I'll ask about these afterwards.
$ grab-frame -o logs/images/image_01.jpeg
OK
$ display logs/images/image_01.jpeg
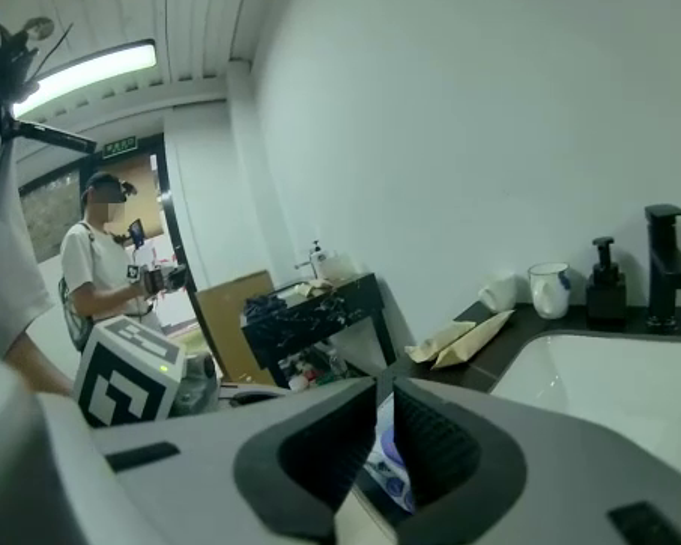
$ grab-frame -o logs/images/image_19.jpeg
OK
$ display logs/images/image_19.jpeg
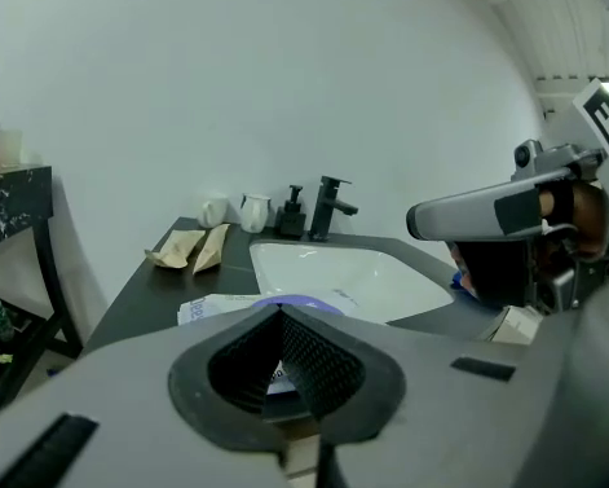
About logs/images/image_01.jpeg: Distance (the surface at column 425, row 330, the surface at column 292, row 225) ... 4 ft
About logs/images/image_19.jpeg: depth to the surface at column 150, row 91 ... 1 ft
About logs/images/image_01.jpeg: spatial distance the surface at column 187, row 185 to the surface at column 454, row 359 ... 8 ft
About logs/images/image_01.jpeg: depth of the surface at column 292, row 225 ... 5 ft
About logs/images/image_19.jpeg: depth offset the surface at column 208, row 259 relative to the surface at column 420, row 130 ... -1 ft
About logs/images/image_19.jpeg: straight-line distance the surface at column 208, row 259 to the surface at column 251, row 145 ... 1 ft
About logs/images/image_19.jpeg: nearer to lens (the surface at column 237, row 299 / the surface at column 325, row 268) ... the surface at column 237, row 299
